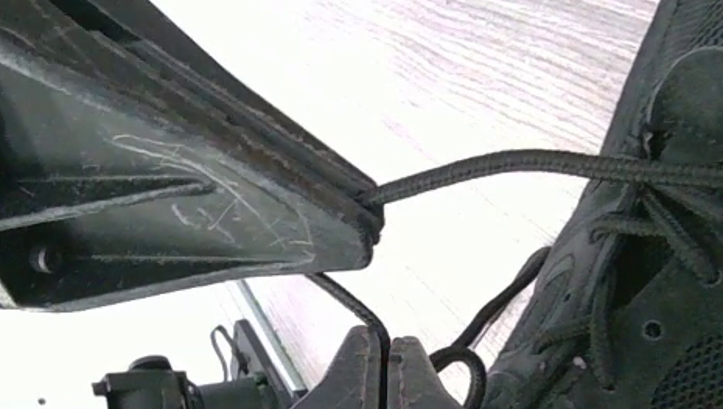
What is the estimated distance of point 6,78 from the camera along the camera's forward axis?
0.13 m

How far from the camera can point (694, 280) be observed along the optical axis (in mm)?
132

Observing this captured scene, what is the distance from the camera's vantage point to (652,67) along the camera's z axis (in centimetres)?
16.2

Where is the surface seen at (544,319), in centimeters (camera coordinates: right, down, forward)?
(4.7, 2.9, 16.6)

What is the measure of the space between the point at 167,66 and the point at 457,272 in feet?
0.76

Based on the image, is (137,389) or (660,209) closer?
(660,209)

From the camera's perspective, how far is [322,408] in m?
0.09

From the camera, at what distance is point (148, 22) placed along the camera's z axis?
139 millimetres

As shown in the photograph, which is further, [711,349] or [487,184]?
[487,184]

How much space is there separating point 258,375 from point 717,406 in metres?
0.49

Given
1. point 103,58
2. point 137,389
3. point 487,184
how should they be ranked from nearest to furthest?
point 103,58 → point 487,184 → point 137,389

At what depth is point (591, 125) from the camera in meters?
0.26

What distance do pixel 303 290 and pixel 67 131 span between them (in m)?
0.40

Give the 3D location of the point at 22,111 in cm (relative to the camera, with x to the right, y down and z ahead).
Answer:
(-6.5, -1.8, 13.4)

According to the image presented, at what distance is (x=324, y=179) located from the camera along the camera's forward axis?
0.14 meters

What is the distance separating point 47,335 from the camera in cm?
80.5

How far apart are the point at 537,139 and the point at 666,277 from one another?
0.16 m

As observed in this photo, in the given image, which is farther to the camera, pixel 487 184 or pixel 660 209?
pixel 487 184

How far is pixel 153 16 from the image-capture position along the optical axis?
0.14 m

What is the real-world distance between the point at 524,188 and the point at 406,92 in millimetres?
113

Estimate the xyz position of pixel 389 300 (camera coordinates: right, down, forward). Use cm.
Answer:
(1.7, 5.9, 40.2)

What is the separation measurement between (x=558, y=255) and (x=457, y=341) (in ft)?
0.52

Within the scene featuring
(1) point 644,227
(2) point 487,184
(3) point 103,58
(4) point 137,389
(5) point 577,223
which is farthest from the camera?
(4) point 137,389
